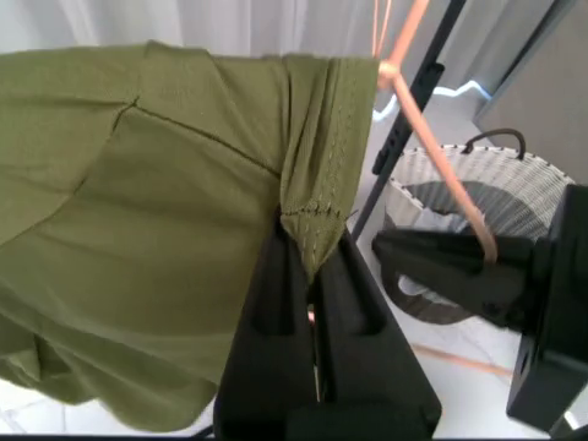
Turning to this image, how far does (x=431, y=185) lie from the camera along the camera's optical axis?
115.6 centimetres

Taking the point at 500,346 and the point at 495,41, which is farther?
the point at 495,41

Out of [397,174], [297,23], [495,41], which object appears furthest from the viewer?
[495,41]

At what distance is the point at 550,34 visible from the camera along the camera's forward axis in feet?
4.783

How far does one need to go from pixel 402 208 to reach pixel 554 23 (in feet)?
3.420

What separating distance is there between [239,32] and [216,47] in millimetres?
88

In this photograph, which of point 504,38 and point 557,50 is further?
point 504,38

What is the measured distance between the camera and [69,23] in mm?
1032

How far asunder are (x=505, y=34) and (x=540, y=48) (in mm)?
233

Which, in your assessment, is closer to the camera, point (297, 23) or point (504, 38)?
point (297, 23)

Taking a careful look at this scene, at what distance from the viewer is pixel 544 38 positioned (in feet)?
4.859

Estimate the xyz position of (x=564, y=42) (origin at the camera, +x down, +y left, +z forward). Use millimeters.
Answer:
(-611, -922, 1423)

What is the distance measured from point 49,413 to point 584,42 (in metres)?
1.954

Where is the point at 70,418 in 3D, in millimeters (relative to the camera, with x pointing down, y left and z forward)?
(508, 572, 975)

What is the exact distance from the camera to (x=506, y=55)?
5.869 feet

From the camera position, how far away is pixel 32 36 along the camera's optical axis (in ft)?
3.349

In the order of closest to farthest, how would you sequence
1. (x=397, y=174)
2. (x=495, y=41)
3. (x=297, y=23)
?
(x=397, y=174) < (x=297, y=23) < (x=495, y=41)

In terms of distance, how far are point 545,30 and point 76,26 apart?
5.136 feet

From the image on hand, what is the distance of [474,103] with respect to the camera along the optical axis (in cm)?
186.0

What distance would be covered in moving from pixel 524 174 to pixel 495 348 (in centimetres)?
53.1

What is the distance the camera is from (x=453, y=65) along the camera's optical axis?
1.714 meters

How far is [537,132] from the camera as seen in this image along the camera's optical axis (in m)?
1.574

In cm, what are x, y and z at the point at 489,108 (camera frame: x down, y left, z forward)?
(-47.1, -81.5, 172.6)
